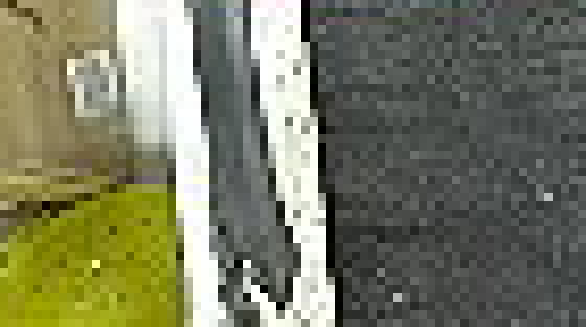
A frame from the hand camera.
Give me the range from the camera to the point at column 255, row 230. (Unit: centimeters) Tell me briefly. The estimated depth of the point at column 255, row 230 from the camera is 19.2 centimeters.
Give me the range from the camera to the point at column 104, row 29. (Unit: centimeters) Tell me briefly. The estimated depth of the point at column 104, row 29 from the camera is 36.7 centimeters.
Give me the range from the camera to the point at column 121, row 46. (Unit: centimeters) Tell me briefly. The estimated depth of the point at column 121, row 46 from the camera is 38.5 centimeters.
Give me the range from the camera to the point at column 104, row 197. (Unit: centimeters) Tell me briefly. The estimated depth of the point at column 104, row 197 from the camera is 35.3 centimeters.
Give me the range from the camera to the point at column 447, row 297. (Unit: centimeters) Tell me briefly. The estimated depth of the point at column 447, row 297 from the camera is 35.7 centimeters.
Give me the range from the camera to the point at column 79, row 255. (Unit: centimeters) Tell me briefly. The estimated depth of the point at column 79, row 255 from the camera is 36.2 centimeters.
